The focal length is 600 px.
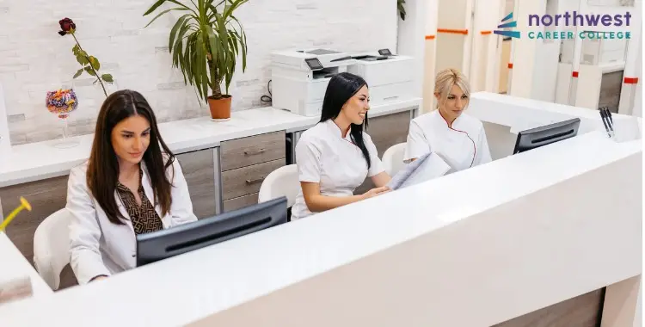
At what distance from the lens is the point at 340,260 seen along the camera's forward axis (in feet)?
4.43

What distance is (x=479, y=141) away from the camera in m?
3.02

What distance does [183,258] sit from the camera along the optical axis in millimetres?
1407

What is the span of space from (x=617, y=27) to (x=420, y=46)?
1.62m

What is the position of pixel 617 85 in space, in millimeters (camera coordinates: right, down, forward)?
(2606, -687, 5289)

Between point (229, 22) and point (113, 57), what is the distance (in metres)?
0.79

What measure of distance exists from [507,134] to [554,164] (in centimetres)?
154

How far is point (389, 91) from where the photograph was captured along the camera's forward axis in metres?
4.18

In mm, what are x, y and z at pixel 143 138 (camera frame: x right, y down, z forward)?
(-630, -89, 2107)

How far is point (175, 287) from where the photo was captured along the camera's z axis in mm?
1276

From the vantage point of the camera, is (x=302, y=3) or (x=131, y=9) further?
(x=302, y=3)

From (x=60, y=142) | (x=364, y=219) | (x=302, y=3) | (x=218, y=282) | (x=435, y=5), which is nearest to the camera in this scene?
(x=218, y=282)

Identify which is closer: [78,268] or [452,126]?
[78,268]

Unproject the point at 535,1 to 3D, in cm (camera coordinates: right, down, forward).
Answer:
(189, -144, 532)

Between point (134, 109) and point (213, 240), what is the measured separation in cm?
85

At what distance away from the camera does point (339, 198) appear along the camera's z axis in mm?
2510

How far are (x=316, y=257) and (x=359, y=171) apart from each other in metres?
1.41

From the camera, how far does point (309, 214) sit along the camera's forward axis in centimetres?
261

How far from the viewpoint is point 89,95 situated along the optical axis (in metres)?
3.42

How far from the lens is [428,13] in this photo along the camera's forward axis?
6.61 m

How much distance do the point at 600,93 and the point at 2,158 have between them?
4.63 meters

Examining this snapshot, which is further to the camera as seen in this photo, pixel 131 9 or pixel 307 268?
pixel 131 9

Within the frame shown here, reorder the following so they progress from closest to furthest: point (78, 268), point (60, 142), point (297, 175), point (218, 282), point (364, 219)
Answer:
point (218, 282) < point (364, 219) < point (78, 268) < point (297, 175) < point (60, 142)
